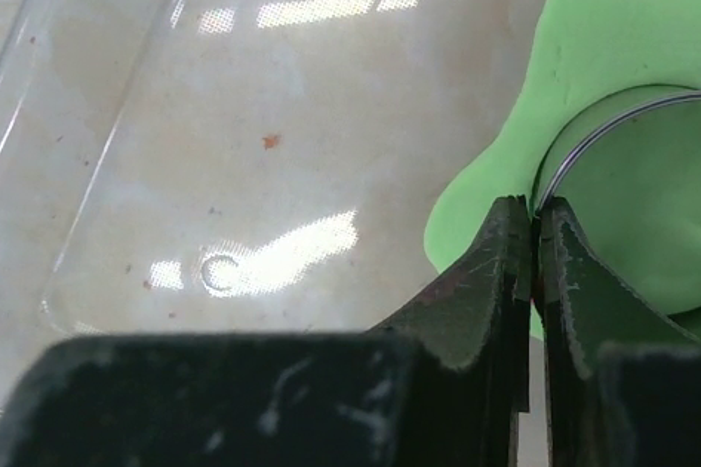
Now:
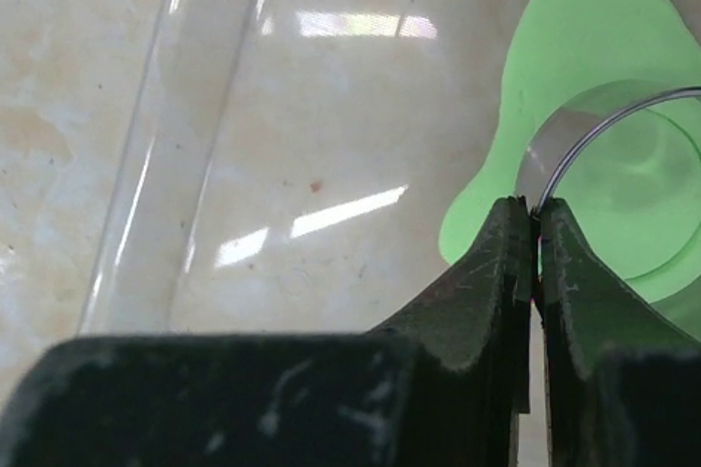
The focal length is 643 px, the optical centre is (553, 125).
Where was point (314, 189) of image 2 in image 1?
[251, 220]
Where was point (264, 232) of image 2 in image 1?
[178, 274]
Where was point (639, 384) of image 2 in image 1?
on the gripper
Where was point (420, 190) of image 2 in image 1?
[390, 233]
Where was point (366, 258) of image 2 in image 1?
[311, 317]
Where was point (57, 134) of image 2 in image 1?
out of view
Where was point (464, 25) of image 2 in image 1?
[460, 20]
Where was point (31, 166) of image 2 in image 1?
out of view
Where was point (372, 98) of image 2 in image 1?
[333, 107]
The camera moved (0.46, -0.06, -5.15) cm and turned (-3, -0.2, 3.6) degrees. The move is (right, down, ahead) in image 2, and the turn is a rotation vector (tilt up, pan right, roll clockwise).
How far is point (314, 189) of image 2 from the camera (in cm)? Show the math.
Match in image 1: (251, 220)
Lens distortion: small
With the camera's turn undone = (251, 220) rotated by (3, 0.2, -3.6) degrees = (261, 204)
Shift in x = 261 − 314 = -53 px
Pixels from centre = 261 − 553 = -292 px
Depth = (focal length × move right − pixels from centre × move ahead) / shift = (643 × 0.46 − (-292) × (-5.15)) / (-53) = (295.78 − 1503.8) / (-53) = -1208.02 / (-53) = 22.8 cm
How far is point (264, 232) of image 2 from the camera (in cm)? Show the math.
Match in image 1: (178, 274)
Lens distortion: small
With the camera's turn undone = (178, 274) rotated by (3, 0.2, -3.6) degrees = (194, 261)
Shift in x = 194 − 264 = -70 px
Pixels from centre = 194 − 553 = -359 px
Depth = (focal length × move right − pixels from centre × move ahead) / shift = (643 × 0.46 − (-359) × (-5.15)) / (-70) = (295.78 − 1848.85) / (-70) = -1553.07 / (-70) = 22.2 cm
